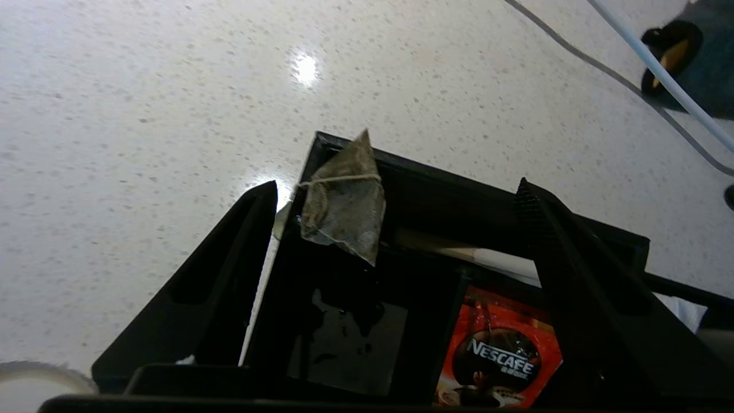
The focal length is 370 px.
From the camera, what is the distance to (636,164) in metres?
0.300

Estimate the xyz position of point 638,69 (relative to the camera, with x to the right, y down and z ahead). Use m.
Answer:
(0.237, -0.121, 0.321)

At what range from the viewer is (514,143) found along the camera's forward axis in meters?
0.286

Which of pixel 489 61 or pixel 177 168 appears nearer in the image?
pixel 177 168

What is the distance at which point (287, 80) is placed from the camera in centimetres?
26.6

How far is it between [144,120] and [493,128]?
0.248m

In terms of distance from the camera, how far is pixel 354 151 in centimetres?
14.8

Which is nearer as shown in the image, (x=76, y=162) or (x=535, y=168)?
(x=76, y=162)

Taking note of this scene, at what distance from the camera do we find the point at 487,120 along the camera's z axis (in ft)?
0.941

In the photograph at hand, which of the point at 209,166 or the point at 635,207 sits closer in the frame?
the point at 209,166

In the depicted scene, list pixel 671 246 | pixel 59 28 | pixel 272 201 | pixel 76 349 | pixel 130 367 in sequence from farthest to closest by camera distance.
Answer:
1. pixel 671 246
2. pixel 59 28
3. pixel 76 349
4. pixel 272 201
5. pixel 130 367

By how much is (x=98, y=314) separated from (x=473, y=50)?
31.7 cm

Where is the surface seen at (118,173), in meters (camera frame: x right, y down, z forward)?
(-0.157, -0.021, 0.229)

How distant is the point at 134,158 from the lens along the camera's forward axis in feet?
0.765

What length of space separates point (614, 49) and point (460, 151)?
0.181 metres

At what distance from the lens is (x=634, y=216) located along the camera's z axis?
0.948 feet

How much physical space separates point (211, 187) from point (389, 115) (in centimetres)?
13.4

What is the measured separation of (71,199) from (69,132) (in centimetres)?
4.5

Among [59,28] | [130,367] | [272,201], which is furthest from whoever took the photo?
[59,28]

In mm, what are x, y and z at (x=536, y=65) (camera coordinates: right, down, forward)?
(139, -118, 306)

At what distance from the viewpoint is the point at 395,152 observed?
268 mm

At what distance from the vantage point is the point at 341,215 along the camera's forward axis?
0.458ft

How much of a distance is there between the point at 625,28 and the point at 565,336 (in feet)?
1.007
